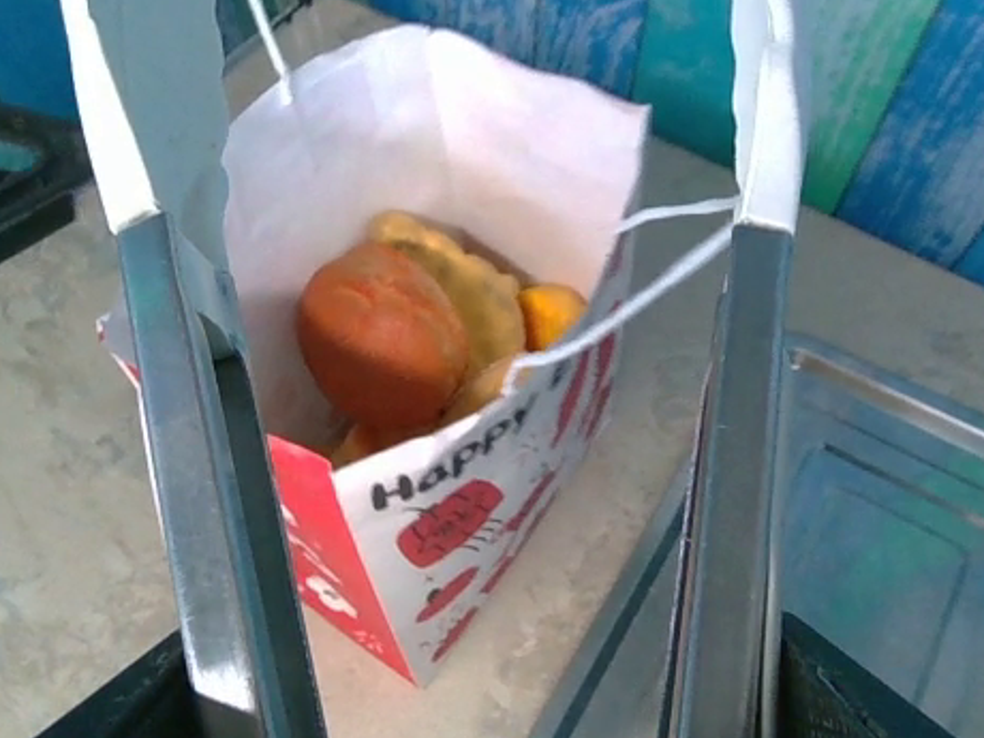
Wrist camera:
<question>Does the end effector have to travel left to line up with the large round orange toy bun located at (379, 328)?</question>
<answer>Yes.</answer>
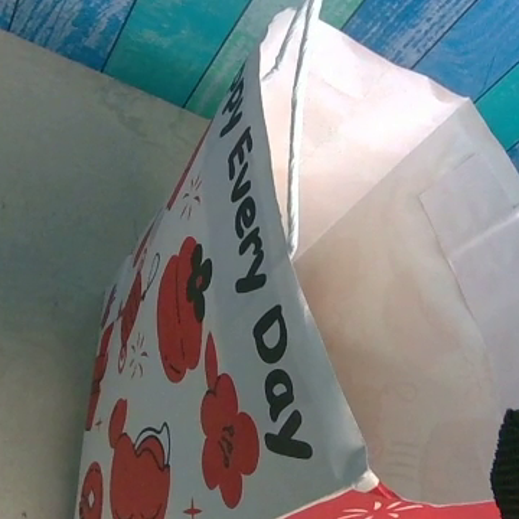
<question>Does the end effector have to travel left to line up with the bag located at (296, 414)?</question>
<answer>No.</answer>
